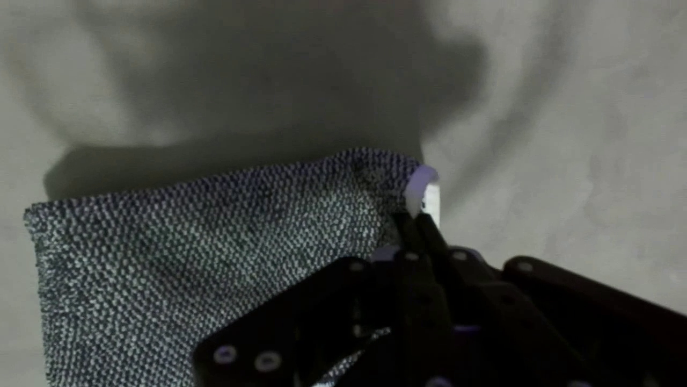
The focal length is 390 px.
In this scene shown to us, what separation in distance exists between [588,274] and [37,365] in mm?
349

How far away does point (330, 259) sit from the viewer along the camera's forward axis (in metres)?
0.20

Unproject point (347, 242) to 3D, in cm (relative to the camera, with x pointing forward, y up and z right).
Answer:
(19.7, -2.4, 0.1)

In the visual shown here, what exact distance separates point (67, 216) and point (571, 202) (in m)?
0.28

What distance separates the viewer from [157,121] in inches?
7.77

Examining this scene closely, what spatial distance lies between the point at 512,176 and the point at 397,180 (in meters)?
0.10

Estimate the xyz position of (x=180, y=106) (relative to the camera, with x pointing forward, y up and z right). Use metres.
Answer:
(0.197, 0.045, -0.082)

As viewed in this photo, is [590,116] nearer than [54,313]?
No

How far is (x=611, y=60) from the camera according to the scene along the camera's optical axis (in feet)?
0.78

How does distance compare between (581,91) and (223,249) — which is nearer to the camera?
(223,249)

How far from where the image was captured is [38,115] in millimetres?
186

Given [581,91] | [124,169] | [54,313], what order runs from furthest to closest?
1. [581,91]
2. [124,169]
3. [54,313]

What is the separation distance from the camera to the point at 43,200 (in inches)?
7.75

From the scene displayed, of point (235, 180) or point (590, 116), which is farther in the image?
point (590, 116)

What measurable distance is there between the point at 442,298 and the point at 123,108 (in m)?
0.18

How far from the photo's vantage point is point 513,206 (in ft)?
0.82

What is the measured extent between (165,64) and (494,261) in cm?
22.5

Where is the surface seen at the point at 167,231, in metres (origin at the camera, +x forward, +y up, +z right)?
(0.177, -0.016, -0.080)

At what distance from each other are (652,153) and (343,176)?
215 millimetres

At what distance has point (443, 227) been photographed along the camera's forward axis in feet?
0.80

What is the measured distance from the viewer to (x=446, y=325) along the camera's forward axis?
0.09m

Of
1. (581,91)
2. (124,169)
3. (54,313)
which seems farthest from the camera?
(581,91)

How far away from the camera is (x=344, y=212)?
0.20m
